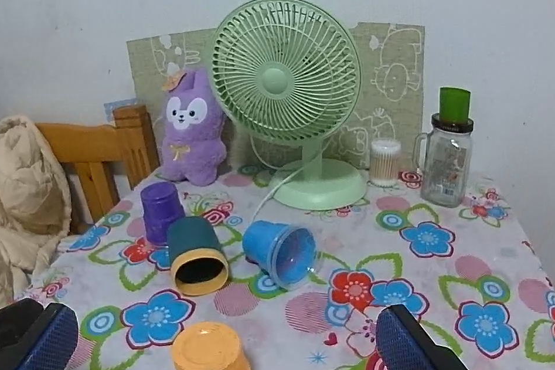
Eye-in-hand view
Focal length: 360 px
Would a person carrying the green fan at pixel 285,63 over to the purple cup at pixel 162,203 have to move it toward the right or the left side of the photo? left
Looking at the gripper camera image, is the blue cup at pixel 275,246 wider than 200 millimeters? No.
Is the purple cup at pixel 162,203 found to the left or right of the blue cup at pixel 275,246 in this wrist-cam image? left
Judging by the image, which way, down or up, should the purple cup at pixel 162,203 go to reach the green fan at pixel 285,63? up
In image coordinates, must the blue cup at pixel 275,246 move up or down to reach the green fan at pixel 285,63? up
